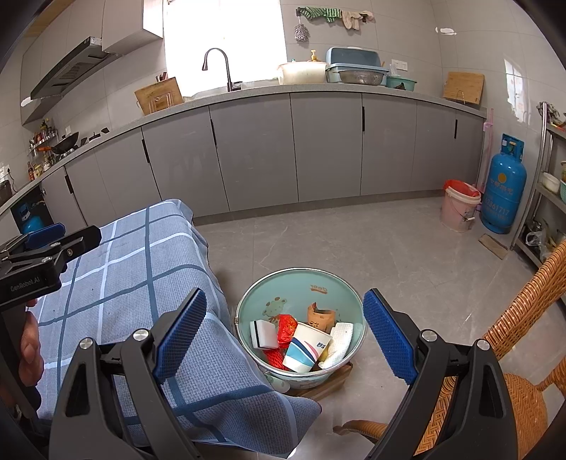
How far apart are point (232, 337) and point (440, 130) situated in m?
1.637

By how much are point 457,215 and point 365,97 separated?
87.0cm

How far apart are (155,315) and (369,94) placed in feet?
4.304

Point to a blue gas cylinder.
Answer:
(504, 183)

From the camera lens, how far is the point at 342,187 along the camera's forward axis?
129.0 centimetres

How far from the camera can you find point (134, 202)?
1.187 metres

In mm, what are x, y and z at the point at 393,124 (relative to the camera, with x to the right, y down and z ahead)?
(655, -651, 1072)

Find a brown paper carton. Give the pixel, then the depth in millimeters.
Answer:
(320, 315), 415 millimeters

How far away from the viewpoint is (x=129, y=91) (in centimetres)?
117.3

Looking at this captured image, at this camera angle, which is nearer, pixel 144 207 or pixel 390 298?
pixel 390 298

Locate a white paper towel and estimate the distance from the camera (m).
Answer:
[338, 345], 0.346 m

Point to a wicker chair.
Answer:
(523, 389)

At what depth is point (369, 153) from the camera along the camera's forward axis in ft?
3.856

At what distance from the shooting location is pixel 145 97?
115.2 cm

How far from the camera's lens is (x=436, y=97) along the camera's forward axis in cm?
95.0

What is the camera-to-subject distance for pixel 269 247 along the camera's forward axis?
1.134m

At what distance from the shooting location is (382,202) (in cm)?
139.1

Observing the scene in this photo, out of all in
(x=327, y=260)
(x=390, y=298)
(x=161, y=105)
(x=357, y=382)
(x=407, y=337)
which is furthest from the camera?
(x=161, y=105)

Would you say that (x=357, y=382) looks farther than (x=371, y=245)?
No

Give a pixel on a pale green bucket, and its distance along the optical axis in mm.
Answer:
[243,311], 370 mm

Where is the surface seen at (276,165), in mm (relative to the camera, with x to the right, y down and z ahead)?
(-40, -374, 1181)

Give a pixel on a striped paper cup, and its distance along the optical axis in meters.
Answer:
(305,348), 0.336 meters

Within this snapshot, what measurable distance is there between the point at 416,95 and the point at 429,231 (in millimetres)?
844
